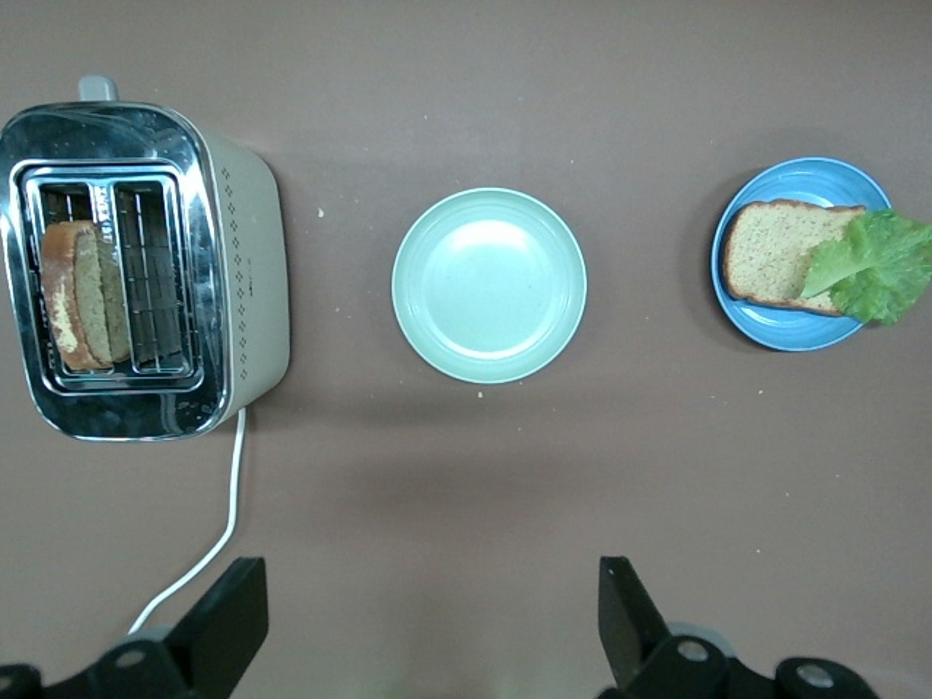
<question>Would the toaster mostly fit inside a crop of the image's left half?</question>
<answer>Yes.</answer>
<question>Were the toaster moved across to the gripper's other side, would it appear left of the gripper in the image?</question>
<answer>No.</answer>
